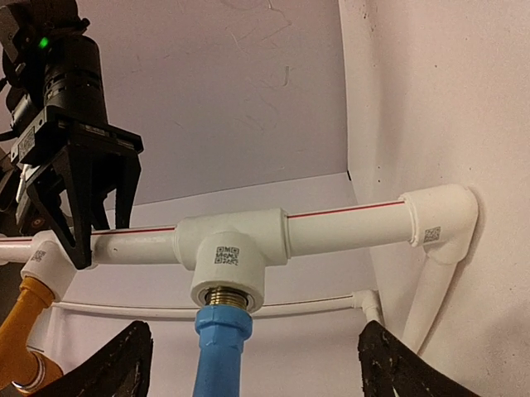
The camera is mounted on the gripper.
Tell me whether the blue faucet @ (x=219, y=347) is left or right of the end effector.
I'm going with left.
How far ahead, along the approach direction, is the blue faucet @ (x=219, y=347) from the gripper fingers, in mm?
The blue faucet @ (x=219, y=347): 6 mm.
